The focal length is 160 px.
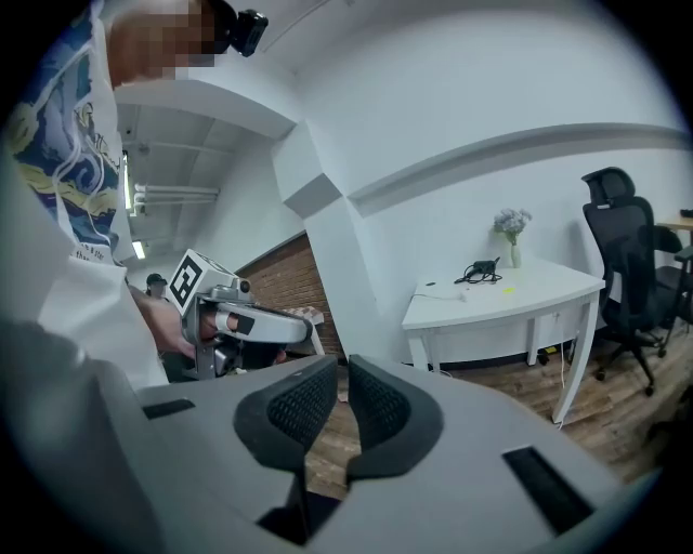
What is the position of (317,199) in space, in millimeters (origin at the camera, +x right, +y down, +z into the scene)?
(-210, -540, 1107)

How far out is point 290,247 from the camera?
168.5 centimetres

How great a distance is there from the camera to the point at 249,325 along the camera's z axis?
0.155 meters

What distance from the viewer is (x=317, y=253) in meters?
1.274

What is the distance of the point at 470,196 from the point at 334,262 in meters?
1.040

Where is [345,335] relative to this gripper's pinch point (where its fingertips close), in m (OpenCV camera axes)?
(-0.001, 0.452, 1.183)

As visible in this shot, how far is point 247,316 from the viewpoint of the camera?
156mm

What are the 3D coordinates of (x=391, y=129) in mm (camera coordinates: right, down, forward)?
(284, -928, 822)

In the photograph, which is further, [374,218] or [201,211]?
[201,211]

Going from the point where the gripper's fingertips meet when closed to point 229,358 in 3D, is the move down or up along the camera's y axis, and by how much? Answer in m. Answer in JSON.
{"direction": "down", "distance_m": 0.051}

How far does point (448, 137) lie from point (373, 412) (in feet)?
3.958

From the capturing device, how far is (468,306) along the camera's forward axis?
0.533m

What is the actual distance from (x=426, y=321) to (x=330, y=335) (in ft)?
4.226

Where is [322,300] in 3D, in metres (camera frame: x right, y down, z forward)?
(-0.250, 0.260, 1.619)

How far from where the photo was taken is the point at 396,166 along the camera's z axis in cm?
87.4

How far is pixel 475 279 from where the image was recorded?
2.521 ft

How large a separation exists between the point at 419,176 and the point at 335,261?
33.31 inches

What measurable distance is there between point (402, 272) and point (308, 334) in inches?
42.81

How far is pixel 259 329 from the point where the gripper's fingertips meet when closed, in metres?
0.099

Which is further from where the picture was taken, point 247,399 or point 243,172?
point 243,172

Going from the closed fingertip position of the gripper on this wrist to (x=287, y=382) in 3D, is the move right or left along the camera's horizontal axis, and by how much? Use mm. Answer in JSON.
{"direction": "left", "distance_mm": 21}

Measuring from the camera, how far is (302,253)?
162.2 centimetres

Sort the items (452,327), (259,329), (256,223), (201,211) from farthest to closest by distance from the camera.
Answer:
(201,211) → (256,223) → (452,327) → (259,329)

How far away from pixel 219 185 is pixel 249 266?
1.531 metres

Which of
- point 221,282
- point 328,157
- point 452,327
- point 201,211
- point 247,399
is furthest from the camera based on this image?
point 201,211

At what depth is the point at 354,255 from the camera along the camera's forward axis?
1109 mm

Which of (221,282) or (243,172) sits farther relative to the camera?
(243,172)
